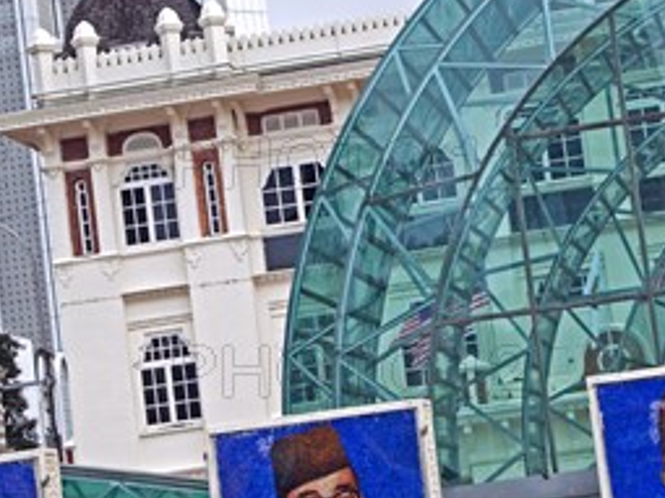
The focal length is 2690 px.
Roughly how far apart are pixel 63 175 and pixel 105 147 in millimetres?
1337

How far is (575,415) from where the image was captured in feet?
103

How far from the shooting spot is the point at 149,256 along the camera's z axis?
225ft

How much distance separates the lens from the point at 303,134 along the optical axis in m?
68.3

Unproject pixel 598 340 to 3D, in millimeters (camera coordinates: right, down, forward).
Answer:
(3105, 1066, 31353)

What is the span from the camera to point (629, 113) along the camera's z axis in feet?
104

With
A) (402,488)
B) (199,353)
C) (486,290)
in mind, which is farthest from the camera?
(199,353)

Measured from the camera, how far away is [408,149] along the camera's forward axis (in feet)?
113

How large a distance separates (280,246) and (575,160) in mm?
36187

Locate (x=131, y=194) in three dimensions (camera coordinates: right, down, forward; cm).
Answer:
(-512, -140, 6891)

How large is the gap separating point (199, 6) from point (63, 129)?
26.9ft

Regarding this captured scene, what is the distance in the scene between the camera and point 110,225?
68740mm

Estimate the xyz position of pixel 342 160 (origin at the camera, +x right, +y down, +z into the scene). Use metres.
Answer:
(0.14, -1.17, 35.42)

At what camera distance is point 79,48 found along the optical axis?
6887cm

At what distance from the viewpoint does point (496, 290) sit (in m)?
32.1

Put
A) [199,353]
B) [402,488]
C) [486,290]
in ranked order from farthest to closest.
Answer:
[199,353], [486,290], [402,488]

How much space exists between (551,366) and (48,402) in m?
29.5

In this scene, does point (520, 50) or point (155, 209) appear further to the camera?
point (155, 209)

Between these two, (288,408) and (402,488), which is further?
(288,408)

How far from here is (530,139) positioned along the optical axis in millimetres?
32149

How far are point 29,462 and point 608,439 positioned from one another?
597 cm

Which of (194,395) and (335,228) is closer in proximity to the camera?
(335,228)

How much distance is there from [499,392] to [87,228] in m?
38.6
